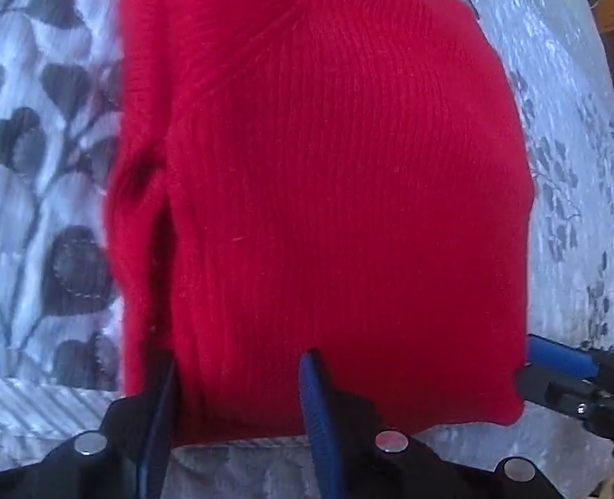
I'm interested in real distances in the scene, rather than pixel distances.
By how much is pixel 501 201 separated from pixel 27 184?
0.644ft

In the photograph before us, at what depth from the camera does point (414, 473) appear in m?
0.07

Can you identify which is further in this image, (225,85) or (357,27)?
(357,27)

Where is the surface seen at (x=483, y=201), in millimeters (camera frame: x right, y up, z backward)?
(81, 21, -186)

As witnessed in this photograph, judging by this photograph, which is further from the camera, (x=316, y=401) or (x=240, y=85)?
(x=240, y=85)

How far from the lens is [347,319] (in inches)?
5.57

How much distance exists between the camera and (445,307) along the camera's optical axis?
0.554ft

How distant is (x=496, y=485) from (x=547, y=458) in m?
0.36

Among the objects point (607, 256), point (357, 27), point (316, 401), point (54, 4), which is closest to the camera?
point (316, 401)

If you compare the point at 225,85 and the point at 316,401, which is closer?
the point at 316,401

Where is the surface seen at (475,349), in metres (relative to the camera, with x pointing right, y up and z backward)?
(0.076, -0.044, -0.182)

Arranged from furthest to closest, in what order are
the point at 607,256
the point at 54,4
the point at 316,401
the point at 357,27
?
the point at 607,256 → the point at 357,27 → the point at 54,4 → the point at 316,401

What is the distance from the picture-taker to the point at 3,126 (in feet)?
0.33

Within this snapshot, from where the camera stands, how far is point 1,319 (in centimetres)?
9.6

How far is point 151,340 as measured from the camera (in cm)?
11.6

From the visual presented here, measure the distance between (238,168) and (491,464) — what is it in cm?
26.5

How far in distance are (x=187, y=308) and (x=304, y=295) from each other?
0.04 metres

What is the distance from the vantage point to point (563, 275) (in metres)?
0.38

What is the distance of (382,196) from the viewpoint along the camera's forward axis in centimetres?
15.3

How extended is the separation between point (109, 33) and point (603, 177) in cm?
66.9

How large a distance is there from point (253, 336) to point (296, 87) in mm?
80

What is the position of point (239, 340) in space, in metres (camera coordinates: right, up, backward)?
(-0.019, -0.026, -0.121)

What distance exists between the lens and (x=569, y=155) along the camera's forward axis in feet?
1.47
